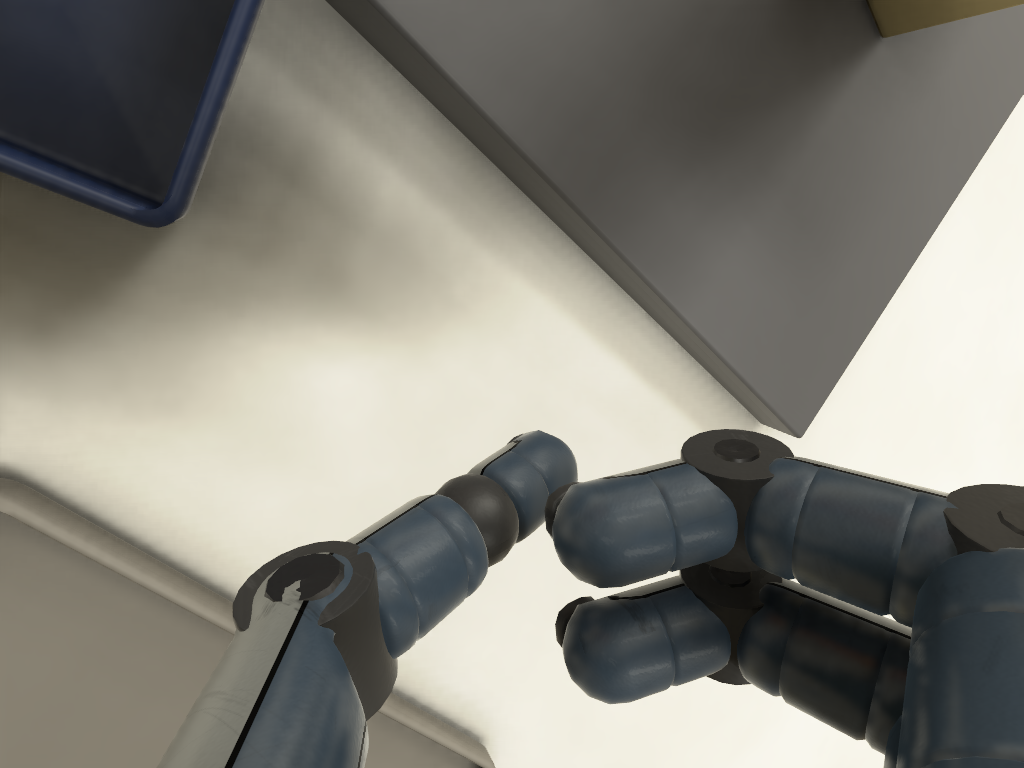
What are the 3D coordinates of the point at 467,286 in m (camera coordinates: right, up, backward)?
(-0.016, 0.035, -0.198)

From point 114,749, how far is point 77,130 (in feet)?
0.626

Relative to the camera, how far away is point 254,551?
190 mm

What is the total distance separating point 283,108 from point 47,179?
73mm

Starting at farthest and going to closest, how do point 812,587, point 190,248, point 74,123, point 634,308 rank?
point 634,308
point 190,248
point 74,123
point 812,587

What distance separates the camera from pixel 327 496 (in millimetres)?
196

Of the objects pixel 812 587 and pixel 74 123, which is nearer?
pixel 812 587

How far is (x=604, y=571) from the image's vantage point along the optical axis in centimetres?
7.6

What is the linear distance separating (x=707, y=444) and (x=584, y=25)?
0.462 feet

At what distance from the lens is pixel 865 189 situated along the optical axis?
0.805 feet

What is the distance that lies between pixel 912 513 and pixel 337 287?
15.9cm

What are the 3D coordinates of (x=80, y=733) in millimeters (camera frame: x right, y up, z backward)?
(-138, -112, -177)

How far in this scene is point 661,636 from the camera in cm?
8.5

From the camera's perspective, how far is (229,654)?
70mm

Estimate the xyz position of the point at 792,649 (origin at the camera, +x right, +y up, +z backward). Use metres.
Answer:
(0.041, -0.039, -0.081)

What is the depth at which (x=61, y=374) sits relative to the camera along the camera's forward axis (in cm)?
15.1

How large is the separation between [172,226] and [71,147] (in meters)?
0.027

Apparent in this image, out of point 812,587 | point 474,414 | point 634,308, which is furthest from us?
point 634,308

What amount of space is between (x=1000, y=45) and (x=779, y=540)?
1.066 ft

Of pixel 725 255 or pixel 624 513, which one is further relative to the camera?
pixel 725 255

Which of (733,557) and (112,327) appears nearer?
(733,557)

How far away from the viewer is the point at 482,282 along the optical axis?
20.1cm

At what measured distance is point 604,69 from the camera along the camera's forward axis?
0.566ft
